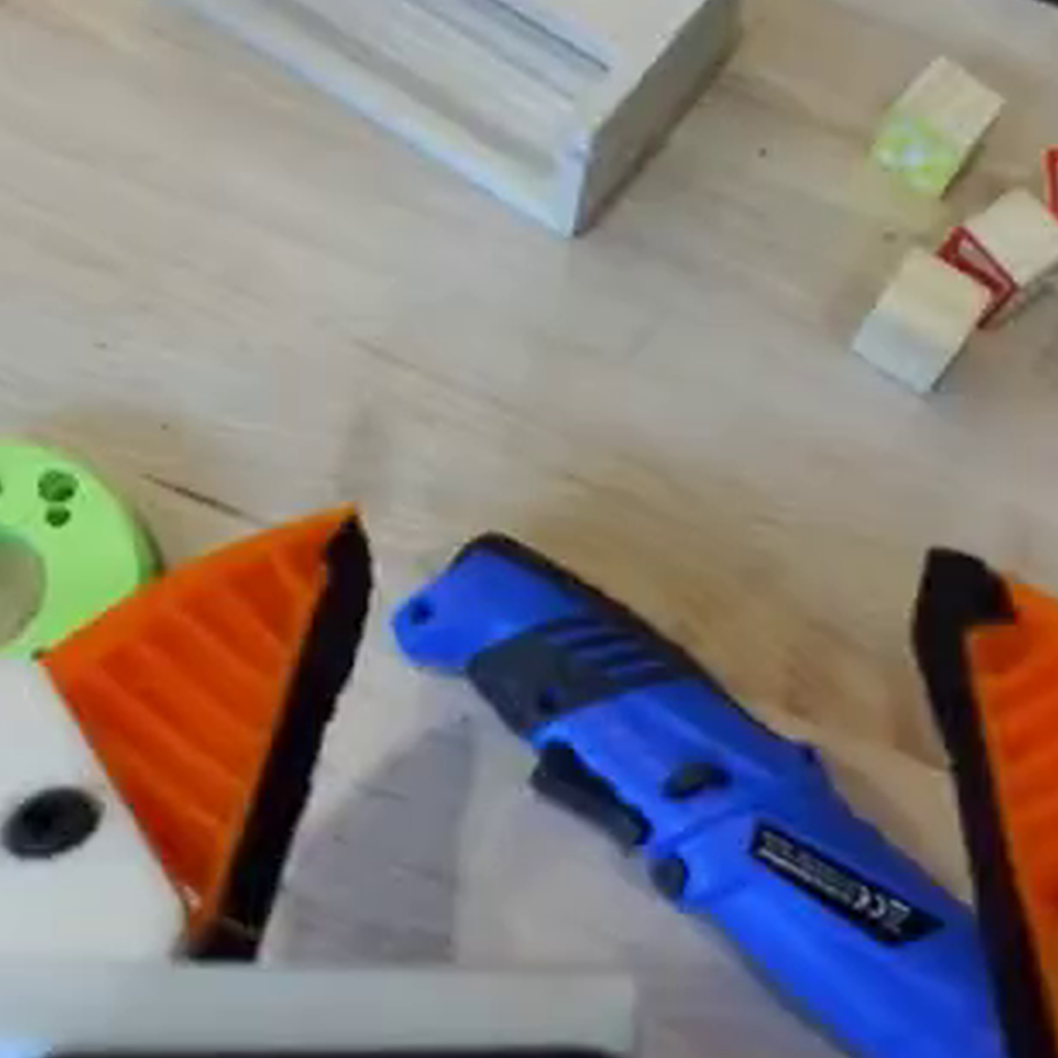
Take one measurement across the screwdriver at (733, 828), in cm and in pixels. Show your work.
True size ≈ 5.2 cm
Endpoints: (670, 902), (805, 746)
Apparent size = √((805 - 670)² + (902 - 746)²) = 206 px
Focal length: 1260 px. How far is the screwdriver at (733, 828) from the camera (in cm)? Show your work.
Distance from the camera = focal length · true size / apparent size = 1260 · 5.2 / 206 = 31.8 cm
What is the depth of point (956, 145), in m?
0.43
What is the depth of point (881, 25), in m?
0.48
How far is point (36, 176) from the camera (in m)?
0.40
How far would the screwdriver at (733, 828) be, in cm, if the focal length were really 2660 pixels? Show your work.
Distance from the camera = focal length · true size / apparent size = 2660 · 5.2 / 206 = 67.1 cm
